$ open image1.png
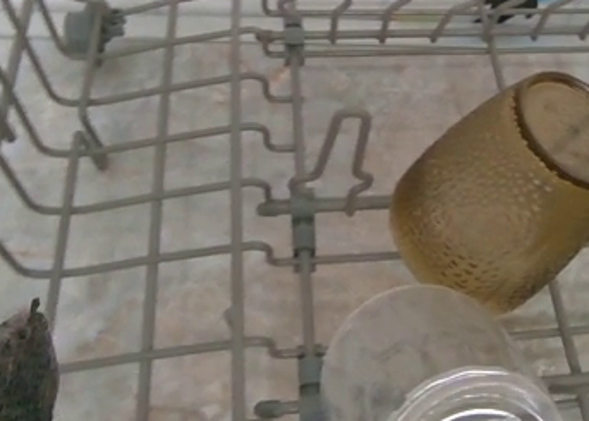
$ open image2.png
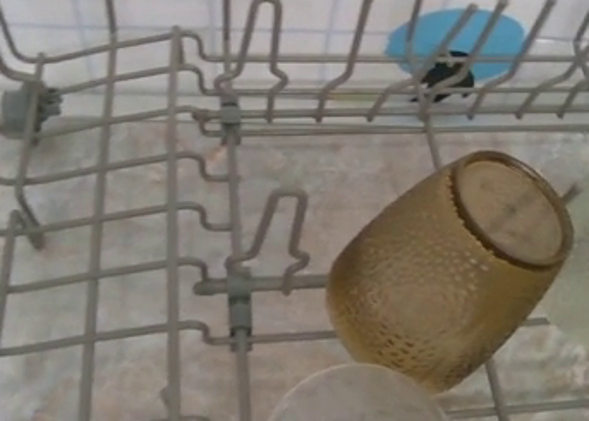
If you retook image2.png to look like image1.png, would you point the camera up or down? down
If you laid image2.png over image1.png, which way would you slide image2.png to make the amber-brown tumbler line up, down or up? up
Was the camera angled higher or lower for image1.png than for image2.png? lower
